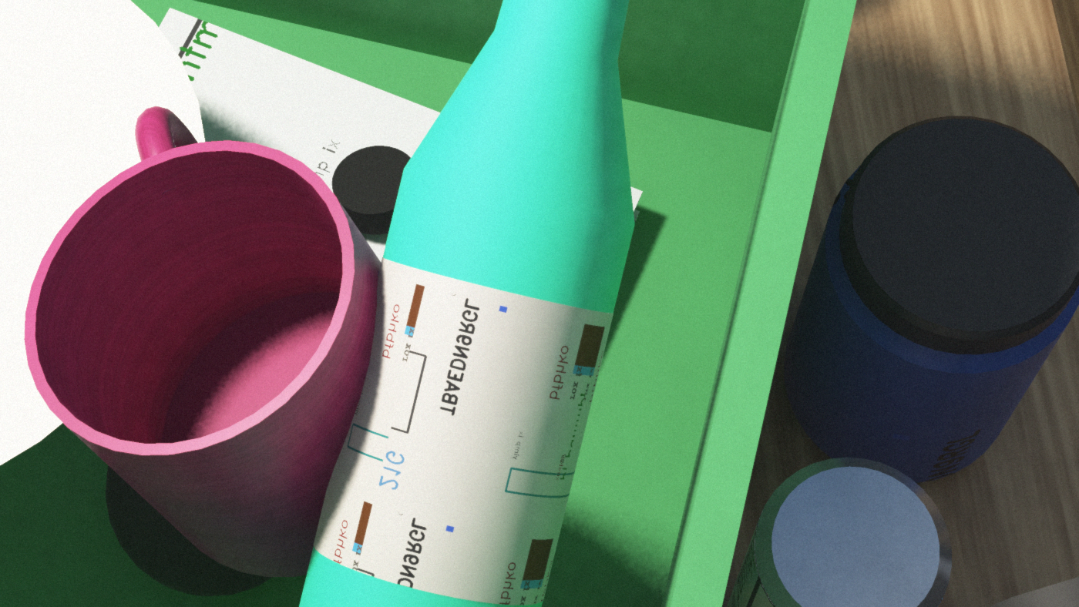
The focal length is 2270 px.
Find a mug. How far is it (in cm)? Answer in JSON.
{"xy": [210, 338], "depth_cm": 64.7}
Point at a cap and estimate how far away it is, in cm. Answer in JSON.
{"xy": [370, 186], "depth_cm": 75.3}
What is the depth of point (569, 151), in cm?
55.0
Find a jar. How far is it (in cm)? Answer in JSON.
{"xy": [934, 296], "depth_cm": 64.2}
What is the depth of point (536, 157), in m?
0.547
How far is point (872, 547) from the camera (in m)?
0.606
